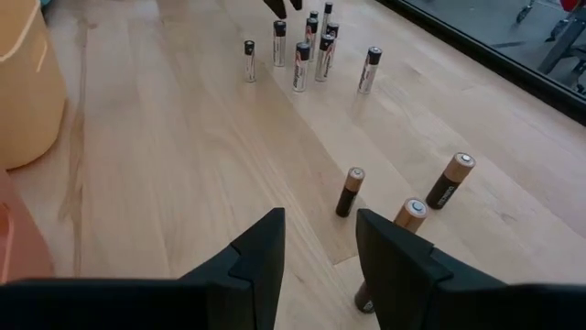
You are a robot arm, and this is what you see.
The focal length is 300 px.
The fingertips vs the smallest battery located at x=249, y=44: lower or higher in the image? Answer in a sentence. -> The fingertips are lower in the image.
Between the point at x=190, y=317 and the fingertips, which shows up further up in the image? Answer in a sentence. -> In the image, the fingertips appear further up.
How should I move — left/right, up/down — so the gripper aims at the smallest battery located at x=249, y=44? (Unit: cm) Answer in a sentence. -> The move is 5.6 centimetres left and 6.6 centimetres up.
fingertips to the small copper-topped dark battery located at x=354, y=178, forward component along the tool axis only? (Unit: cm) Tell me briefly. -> About 7.0 centimetres, forward only.
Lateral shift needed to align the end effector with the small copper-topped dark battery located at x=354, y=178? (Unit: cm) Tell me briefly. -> Looks like 2.5 centimetres right.
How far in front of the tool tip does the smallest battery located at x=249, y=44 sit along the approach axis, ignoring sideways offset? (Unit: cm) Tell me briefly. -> About 21.7 centimetres.
